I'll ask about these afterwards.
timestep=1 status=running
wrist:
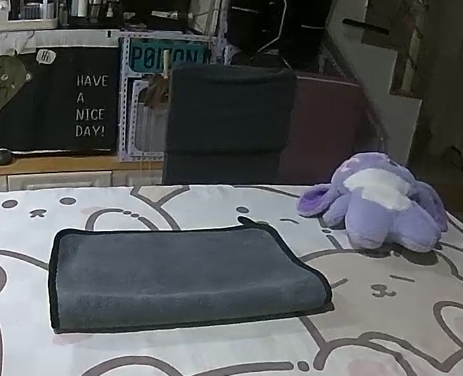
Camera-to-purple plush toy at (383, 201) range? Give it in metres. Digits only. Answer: 0.71
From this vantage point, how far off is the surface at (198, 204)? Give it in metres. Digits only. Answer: 0.76
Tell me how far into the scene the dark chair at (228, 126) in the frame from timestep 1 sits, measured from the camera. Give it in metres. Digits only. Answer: 1.46
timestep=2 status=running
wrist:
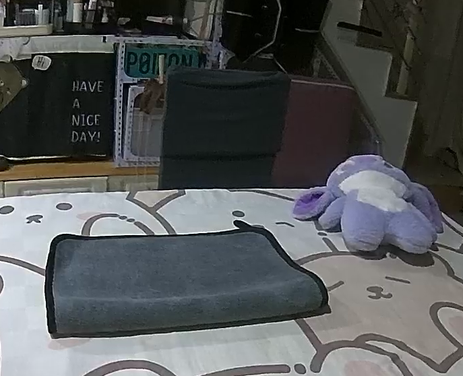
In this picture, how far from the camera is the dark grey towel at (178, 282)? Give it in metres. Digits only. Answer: 0.55
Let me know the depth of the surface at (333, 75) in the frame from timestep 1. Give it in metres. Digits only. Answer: 2.41
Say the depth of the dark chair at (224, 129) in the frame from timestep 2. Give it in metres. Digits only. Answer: 1.47
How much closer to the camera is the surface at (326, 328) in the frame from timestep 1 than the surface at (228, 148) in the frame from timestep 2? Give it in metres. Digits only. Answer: 0.98
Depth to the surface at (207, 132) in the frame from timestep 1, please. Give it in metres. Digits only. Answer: 1.44
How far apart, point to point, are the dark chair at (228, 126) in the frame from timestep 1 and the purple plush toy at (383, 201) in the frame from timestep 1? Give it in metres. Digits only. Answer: 0.81
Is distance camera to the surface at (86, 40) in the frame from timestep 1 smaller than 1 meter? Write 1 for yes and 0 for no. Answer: 0
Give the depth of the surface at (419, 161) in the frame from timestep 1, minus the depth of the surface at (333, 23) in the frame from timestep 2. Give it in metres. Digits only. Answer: 0.81
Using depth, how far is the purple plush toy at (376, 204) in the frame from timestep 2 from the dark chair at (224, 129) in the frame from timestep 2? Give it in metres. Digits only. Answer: 0.82
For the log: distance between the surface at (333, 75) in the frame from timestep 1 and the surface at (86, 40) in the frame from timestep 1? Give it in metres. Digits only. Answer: 1.17
